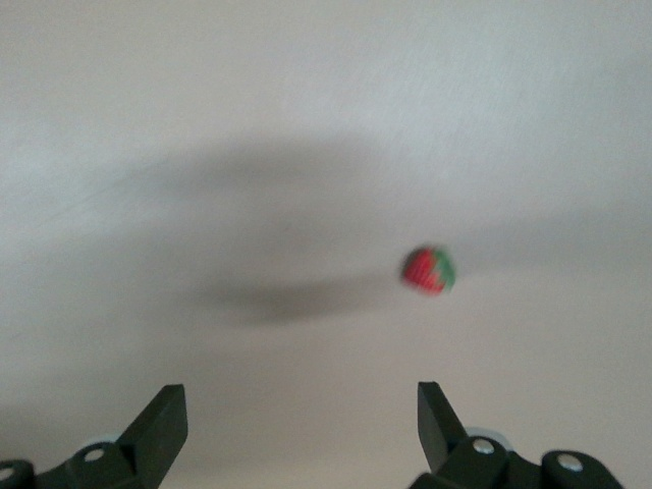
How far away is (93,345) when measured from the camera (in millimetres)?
328

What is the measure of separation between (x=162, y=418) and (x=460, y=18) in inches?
10.86

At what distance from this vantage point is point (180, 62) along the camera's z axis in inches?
10.51

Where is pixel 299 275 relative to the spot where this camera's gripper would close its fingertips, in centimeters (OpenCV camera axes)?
(-1.2, -3.7, 13.9)

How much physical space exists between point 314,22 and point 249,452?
1.139 ft

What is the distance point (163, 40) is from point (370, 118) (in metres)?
0.149

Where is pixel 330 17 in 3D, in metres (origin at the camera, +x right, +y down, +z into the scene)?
(0.001, -0.149, 0.255)

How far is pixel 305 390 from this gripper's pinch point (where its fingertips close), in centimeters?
17.6

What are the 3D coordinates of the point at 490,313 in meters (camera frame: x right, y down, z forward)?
(0.125, 0.052, 0.303)

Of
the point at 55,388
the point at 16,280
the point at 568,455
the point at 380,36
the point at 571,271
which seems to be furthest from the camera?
the point at 55,388

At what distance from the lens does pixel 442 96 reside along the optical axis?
26.5 centimetres

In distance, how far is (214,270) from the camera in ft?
1.001

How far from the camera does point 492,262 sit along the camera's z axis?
293mm

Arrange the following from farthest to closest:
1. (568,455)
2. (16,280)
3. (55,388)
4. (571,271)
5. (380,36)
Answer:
(55,388)
(16,280)
(571,271)
(380,36)
(568,455)

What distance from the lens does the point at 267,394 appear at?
0.332m

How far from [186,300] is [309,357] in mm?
108

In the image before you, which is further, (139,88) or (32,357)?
(32,357)

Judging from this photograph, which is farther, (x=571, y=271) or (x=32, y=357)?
(x=32, y=357)

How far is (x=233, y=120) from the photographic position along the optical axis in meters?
0.275

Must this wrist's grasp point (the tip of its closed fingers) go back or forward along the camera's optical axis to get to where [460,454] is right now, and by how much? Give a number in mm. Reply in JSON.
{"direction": "back", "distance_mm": 61}

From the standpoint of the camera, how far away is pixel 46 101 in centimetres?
27.8

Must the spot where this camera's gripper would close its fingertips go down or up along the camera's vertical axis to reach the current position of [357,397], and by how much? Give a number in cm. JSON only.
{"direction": "down", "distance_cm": 6.7}

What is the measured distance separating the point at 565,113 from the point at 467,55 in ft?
0.256

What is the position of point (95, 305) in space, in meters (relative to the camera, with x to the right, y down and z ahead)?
(-0.190, 0.048, 0.318)

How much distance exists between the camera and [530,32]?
252 mm

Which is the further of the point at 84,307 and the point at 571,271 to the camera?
the point at 84,307

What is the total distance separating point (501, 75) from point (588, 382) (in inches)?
9.77
